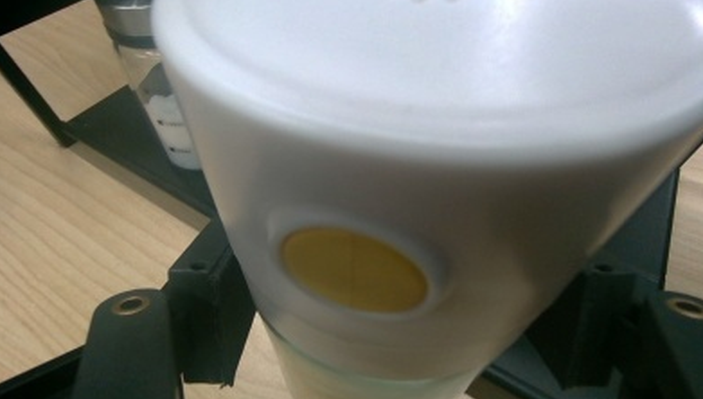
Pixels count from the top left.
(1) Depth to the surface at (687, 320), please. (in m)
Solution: The camera is 0.062 meters from the surface at (687, 320).
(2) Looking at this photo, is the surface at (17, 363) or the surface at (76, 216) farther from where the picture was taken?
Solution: That's the surface at (76, 216).
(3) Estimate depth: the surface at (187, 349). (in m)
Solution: 0.074 meters.
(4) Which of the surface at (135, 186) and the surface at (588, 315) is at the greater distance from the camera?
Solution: It's the surface at (135, 186).
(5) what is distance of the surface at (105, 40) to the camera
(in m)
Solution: I'd estimate 0.397 meters.
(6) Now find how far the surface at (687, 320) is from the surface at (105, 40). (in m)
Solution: My estimate is 0.491 meters.
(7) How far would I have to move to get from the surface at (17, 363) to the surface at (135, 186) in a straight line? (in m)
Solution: The distance is about 0.122 meters.
